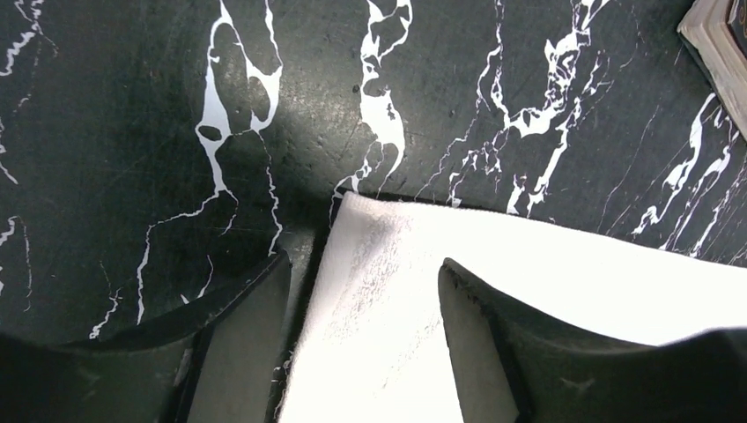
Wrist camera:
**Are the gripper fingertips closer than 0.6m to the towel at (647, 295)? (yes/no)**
yes

